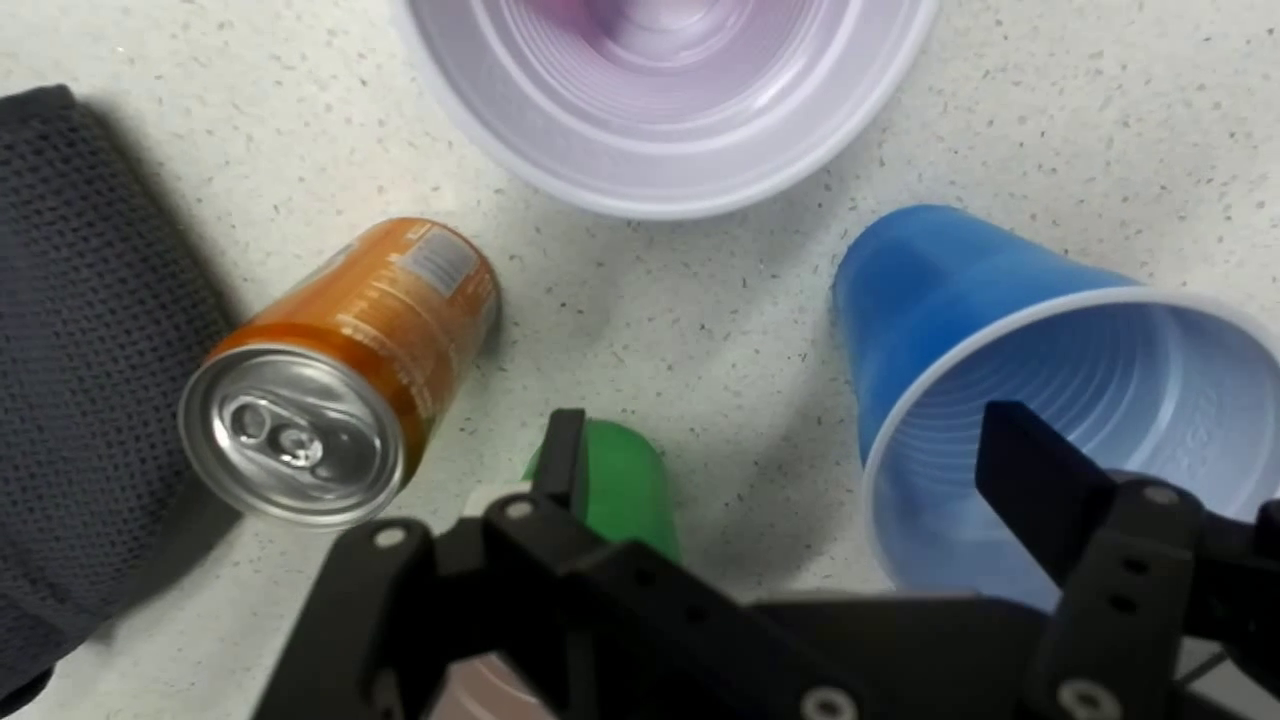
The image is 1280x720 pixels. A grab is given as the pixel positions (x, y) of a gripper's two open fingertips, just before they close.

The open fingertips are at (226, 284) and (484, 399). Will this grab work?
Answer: Yes

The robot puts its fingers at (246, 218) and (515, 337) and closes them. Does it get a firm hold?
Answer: No

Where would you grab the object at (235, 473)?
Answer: [[214, 296], [461, 461]]

